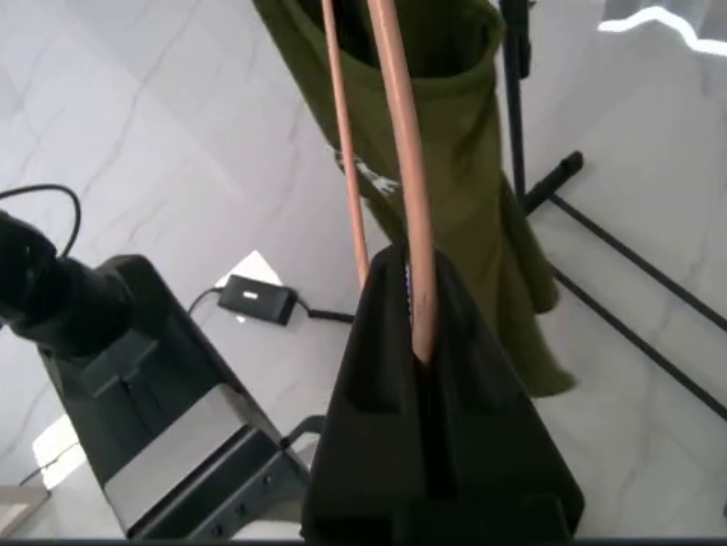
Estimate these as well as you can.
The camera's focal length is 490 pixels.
Q1. Need depth of the surface at 697,114 from the camera.
A: 1168 mm B: 657 mm C: 369 mm D: 2079 mm
A1. A

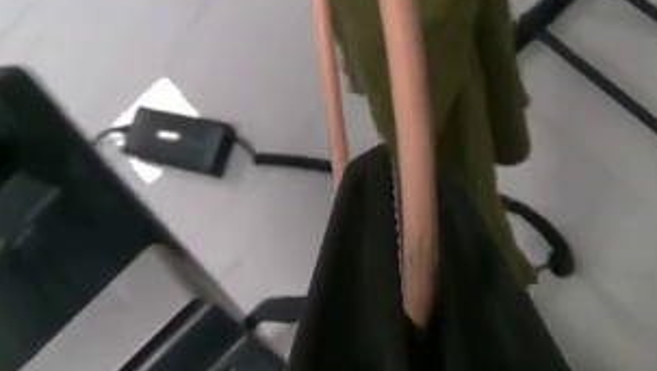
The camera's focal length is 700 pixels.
Q2. Need depth of the surface at 116,246 from the camera.
A: 2696 mm B: 466 mm C: 1502 mm D: 837 mm
A2. B

